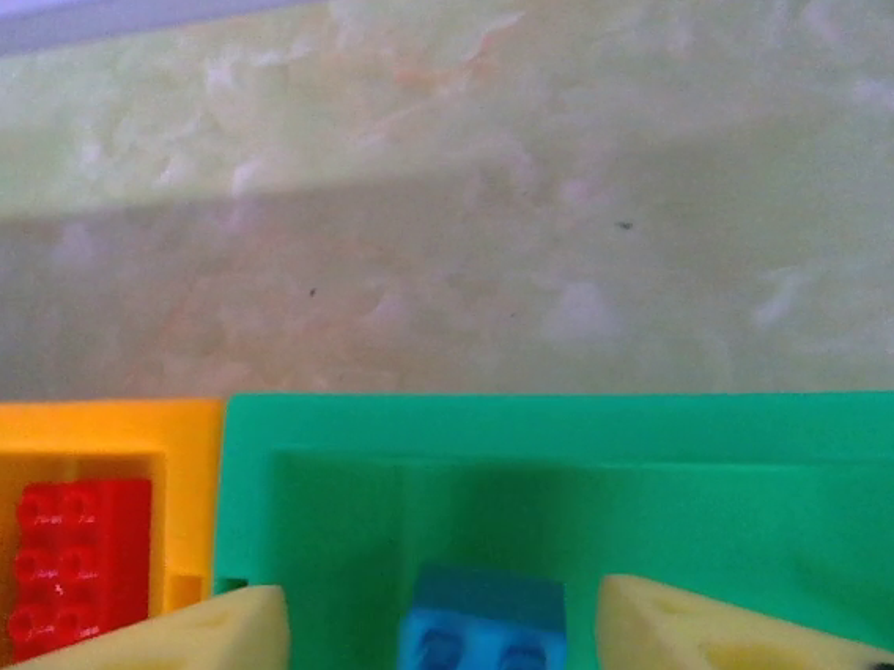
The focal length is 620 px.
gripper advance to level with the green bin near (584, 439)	1.1 centimeters
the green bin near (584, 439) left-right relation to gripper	Right
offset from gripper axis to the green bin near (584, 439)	Right 2.2 centimeters; up 2.3 centimeters
